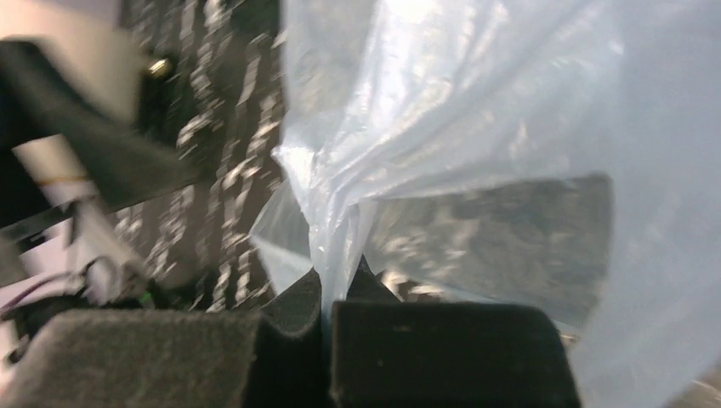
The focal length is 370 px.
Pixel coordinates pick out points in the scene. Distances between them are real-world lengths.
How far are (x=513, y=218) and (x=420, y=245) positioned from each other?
0.069 m

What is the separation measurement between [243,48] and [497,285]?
0.336 meters

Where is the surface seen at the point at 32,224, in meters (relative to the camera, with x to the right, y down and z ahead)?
(-0.175, 0.009, 0.194)

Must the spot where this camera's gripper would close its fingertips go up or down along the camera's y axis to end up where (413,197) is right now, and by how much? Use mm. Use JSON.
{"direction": "up", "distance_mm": 25}

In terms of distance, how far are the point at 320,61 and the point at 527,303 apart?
10.01 inches

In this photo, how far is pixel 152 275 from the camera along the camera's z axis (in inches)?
20.23

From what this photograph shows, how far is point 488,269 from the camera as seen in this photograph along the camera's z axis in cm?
24.6

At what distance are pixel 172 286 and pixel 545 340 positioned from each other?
20.93 inches

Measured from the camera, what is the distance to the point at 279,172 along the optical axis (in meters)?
0.357

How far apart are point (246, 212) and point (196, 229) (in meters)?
0.098

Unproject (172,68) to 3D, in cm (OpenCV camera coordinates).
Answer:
(-24.2, -17.8, 46.7)

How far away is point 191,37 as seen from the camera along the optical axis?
440 millimetres

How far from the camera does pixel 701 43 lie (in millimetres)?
182

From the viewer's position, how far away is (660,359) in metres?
0.194

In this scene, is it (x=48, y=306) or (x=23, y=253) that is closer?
(x=23, y=253)

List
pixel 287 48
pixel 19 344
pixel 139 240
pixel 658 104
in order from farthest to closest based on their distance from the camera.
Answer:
pixel 139 240
pixel 19 344
pixel 287 48
pixel 658 104

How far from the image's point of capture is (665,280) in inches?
7.53

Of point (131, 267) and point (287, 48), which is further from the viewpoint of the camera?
point (131, 267)

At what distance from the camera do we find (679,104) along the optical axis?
0.614 ft

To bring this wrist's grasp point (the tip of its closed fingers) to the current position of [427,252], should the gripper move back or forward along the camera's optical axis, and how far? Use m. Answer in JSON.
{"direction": "forward", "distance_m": 0.122}

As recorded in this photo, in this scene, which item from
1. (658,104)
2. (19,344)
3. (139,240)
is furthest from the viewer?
(139,240)

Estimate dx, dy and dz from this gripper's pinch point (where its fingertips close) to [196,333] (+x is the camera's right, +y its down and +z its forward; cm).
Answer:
(-0.6, -0.7, -11.7)

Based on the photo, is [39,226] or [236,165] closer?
[39,226]

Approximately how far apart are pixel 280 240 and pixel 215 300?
0.134 metres

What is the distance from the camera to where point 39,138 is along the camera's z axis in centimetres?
19.1

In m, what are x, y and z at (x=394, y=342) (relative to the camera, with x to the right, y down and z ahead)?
(0.003, 0.012, 0.032)

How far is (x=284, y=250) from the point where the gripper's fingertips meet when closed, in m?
0.221
